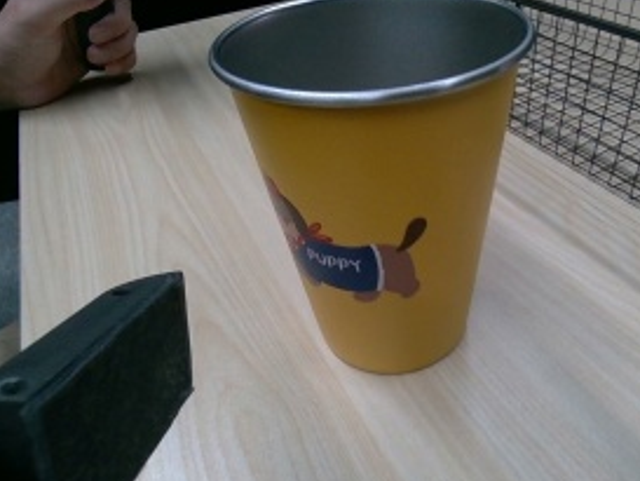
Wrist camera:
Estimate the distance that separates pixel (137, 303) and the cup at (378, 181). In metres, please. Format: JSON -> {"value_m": 0.063}
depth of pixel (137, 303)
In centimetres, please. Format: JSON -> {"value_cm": 8.2}
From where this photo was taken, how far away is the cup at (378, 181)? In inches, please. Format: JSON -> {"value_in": 4.8}
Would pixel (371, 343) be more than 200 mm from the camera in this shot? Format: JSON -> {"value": false}
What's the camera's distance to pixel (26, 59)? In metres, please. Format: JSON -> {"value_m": 0.389}
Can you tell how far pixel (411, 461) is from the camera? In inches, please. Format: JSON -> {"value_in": 6.2}
